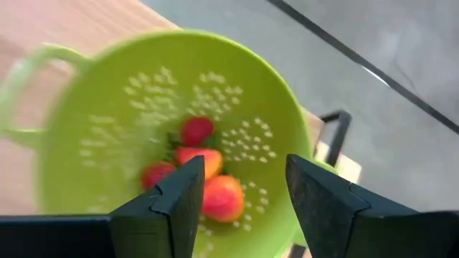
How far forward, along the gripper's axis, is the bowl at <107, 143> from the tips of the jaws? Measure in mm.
47 mm.
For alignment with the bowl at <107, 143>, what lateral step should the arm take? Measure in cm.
Left: 9.1 cm.
